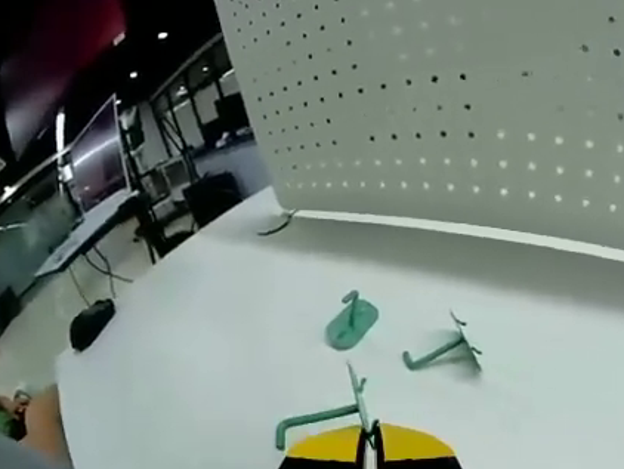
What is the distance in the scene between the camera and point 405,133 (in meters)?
0.278

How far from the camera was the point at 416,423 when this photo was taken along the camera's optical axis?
140 millimetres

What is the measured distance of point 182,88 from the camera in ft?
17.101

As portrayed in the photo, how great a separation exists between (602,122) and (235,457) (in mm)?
347

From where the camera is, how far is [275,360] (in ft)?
0.729

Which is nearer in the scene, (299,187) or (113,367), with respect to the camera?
(113,367)

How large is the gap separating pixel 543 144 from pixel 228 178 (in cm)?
248.8

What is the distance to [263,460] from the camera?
0.148 m

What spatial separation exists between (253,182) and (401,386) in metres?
2.424

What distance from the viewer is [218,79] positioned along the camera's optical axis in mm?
4716

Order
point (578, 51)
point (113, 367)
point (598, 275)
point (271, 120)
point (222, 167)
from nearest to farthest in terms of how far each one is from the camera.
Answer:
point (578, 51)
point (598, 275)
point (113, 367)
point (271, 120)
point (222, 167)

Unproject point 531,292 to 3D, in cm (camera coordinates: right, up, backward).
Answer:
(16.2, -3.9, -18.8)

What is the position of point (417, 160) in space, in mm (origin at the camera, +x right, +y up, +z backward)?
(99, 74, -284)

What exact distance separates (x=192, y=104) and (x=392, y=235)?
6044mm

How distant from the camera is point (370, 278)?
0.272m

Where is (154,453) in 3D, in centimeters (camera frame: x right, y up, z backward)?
(-13.0, -15.4, -17.1)

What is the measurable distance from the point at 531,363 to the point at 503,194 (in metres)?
0.156

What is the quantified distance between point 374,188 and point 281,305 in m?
0.161

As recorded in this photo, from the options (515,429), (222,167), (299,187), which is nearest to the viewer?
(515,429)

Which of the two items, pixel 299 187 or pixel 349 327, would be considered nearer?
pixel 349 327

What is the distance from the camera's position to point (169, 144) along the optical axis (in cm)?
581.3

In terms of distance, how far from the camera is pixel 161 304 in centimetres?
37.3

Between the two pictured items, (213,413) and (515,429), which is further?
(213,413)
